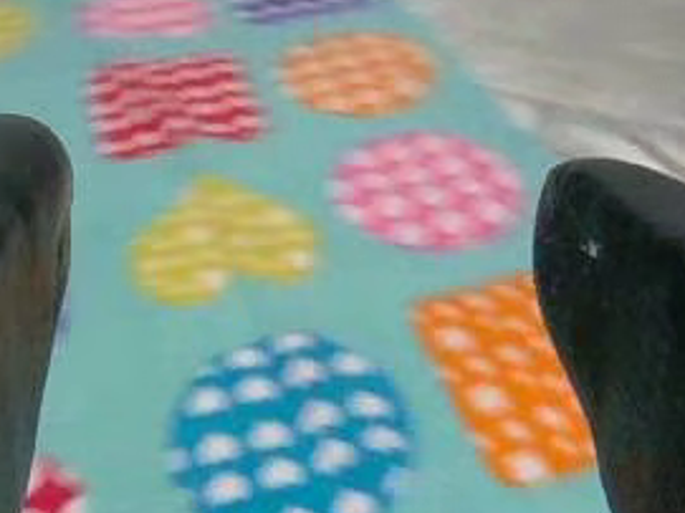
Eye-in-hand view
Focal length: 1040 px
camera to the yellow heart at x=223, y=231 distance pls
The camera's distance to the yellow heart at x=223, y=231 comes out to 69.7 cm.
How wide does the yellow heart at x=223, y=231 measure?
The physical width of the yellow heart at x=223, y=231 comes out to 11.7 cm.
